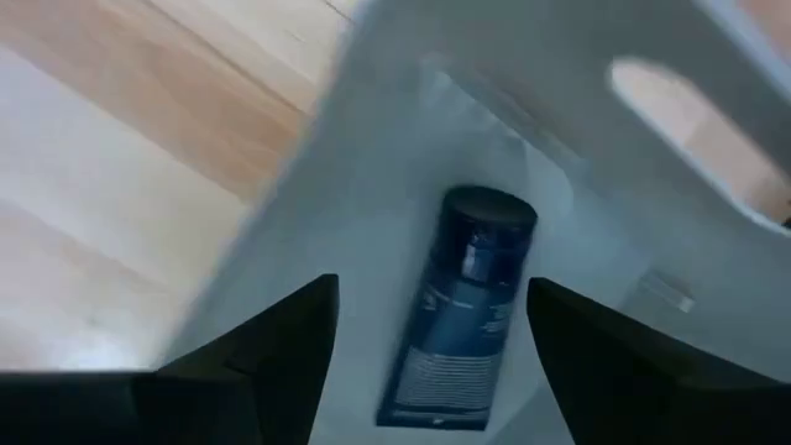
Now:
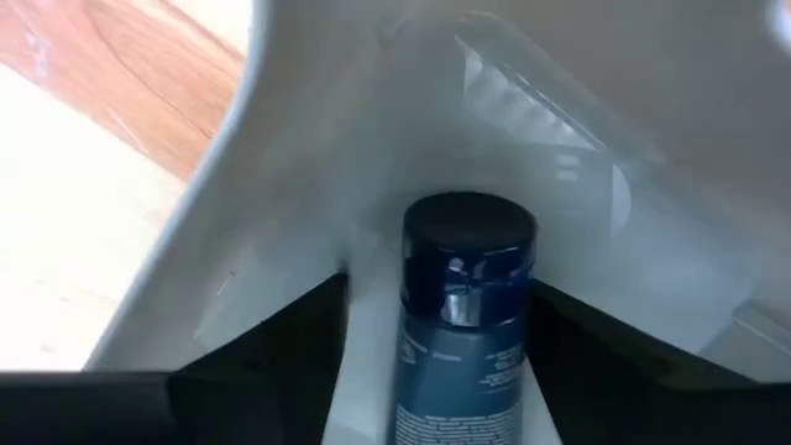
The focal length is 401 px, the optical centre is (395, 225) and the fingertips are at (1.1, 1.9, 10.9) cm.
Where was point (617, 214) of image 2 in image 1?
[562, 204]
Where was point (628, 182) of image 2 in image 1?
[571, 183]
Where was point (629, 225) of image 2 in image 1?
[571, 213]
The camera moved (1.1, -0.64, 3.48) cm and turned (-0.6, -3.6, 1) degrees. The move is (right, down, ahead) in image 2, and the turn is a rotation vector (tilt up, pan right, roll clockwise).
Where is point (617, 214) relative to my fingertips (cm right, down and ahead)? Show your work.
Same point in image 1: (562, 204)
Lens distortion: small
Corrected for the turn = (562, 204) rotated by (0.6, 3.6, -1) degrees = (592, 196)
Shift in x = 592 - 617 = -25 px
Pixels from centre = 592 - 395 = 197 px
Depth = (focal length * move right - pixels from centre * move ahead) / shift = (401 * 1.1 - 197 * 3.48) / (-25) = (441.1 - 685.56) / (-25) = -244.46 / (-25) = 9.8 cm
Right of the camera = (x - centre x) * depth / focal length = (617 - 395) * 9.8 / 401 = 5.4 cm
Down from the camera = (y - centre y) * depth / focal length = (214 - 225) * 9.8 / 401 = -0.3 cm
From the fingertips = (right, down, depth) - fingertips = (5.4, -0.3, 9.8) - (1.1, 1.9, 10.9) = (4.3, -2.2, -1.1) cm
Is that point where the fingertips would close? no
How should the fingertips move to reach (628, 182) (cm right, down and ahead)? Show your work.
Same point in image 1: (571, 183)
Lens distortion: small
Corrected for the turn = (571, 183) rotated by (0.6, 3.6, -1) degrees = (601, 174)
Shift in x = 601 - 628 = -27 px
Pixels from centre = 601 - 395 = 206 px
Depth = (focal length * move right - pixels from centre * move ahead) / shift = (401 * 1.1 - 206 * 3.48) / (-27) = (441.1 - 716.88) / (-27) = -275.78 / (-27) = 10.2 cm
Right of the camera = (x - centre x) * depth / focal length = (628 - 395) * 10.2 / 401 = 5.9 cm
Down from the camera = (y - centre y) * depth / focal length = (182 - 225) * 10.2 / 401 = -1.1 cm
From the fingertips = (right, down, depth) - fingertips = (5.9, -1.1, 10.2) - (1.1, 1.9, 10.9) = (4.8, -3.0, -0.7) cm
Is that point where the fingertips would close? no
